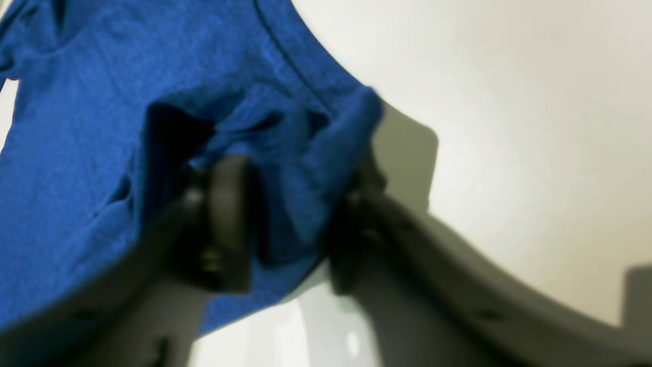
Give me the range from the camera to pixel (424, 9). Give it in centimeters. Along the camera's viewing axis, pixel (424, 9) is 13.8 centimeters out.
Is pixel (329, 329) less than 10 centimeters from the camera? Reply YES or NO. NO
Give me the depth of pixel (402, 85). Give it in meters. Measured from the camera, pixel (402, 85) is 0.137 meters away.
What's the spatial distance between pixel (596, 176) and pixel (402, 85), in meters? Taking depth into account, pixel (596, 176) and pixel (402, 85) are 0.071 meters apart.
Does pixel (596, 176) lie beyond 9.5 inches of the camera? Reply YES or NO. NO
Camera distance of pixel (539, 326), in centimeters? The camera sees pixel (539, 326) at a depth of 5.5 centimeters.
